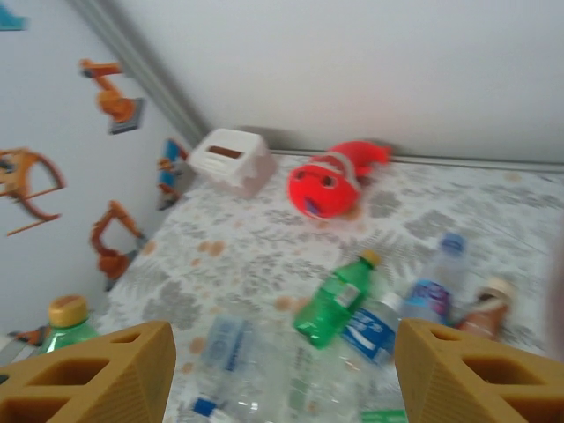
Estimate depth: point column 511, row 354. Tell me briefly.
Roughly 7.1 cm from the viewpoint.
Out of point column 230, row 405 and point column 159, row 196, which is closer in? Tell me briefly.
That's point column 230, row 405.
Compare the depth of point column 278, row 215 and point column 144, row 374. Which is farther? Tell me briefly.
Point column 278, row 215 is the more distant one.
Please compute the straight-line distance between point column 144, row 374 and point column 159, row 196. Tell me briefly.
I get 94.0 cm.
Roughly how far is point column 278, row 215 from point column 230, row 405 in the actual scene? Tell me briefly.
The distance is about 35.3 cm.
